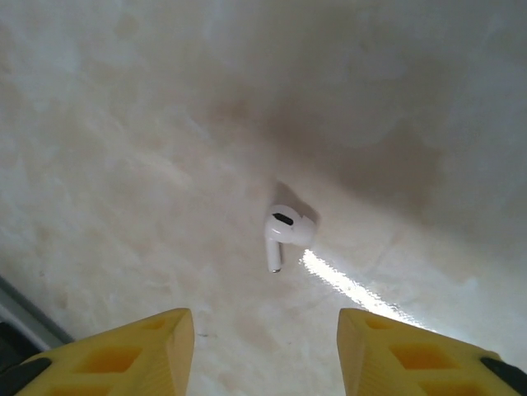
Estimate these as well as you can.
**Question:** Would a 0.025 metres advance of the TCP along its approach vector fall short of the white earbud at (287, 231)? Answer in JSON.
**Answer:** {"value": true}

